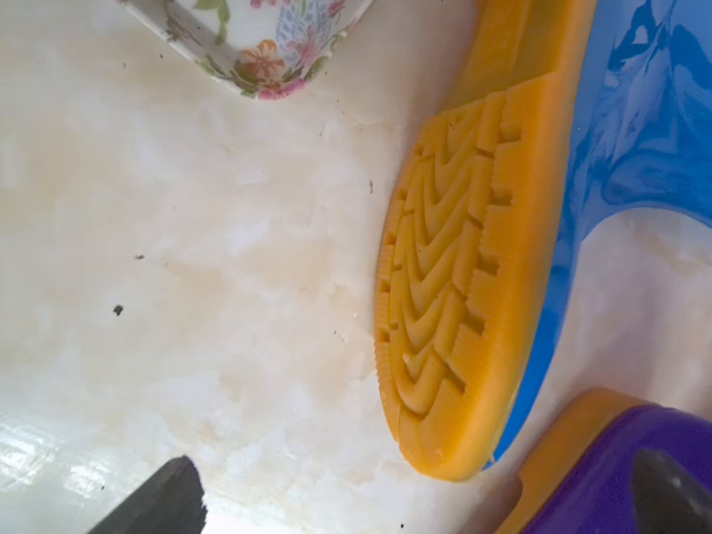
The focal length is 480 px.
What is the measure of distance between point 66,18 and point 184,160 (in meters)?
0.056

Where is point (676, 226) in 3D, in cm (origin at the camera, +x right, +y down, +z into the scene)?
(16.8, -2.0, 23.1)

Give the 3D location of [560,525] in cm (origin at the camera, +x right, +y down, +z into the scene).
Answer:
(8.8, 10.1, 20.3)

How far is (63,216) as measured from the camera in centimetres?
17.5

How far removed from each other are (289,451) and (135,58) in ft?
0.496

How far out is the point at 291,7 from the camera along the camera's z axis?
175 millimetres

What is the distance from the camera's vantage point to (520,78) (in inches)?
5.40

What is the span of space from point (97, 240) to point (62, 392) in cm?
5.2

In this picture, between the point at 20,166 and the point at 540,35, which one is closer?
the point at 540,35

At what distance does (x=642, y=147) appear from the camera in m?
0.190

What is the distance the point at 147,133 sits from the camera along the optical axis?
0.575 ft

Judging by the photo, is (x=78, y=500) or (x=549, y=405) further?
(x=549, y=405)

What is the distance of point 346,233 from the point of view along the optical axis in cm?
19.6

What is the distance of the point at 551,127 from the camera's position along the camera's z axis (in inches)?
4.88

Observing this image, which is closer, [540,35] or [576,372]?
[540,35]

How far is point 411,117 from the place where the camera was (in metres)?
0.193

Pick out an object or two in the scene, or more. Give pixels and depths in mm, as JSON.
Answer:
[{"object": "flowery tray", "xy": [238, 1], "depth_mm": 172}]

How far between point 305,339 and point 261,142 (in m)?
0.075
